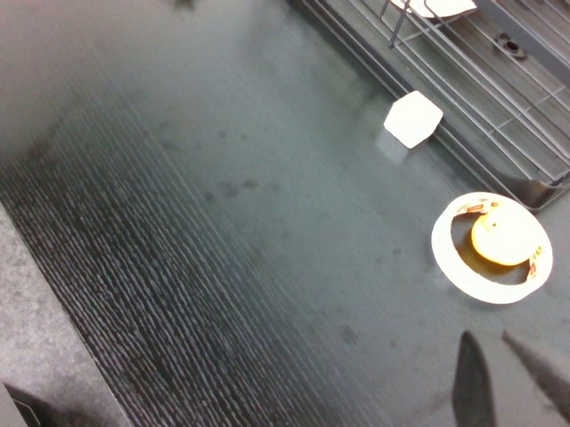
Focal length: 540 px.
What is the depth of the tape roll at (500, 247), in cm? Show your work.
Actual span ≈ 9.1 cm
Opposite edges: (448, 205), (533, 290)
Span in pixels = sqrt((533 - 448)^2 + (290 - 205)^2) = 120 px
Distance from the camera = focal length * actual span / span in pixels = 540 * 9.1 / 120 = 41.0 cm
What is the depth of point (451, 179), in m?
0.482
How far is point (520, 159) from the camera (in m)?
0.474
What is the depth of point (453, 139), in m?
0.491
